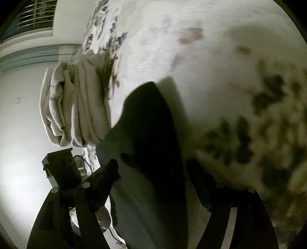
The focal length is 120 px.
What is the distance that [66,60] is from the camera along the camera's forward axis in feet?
4.136

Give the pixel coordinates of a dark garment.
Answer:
(149, 134)
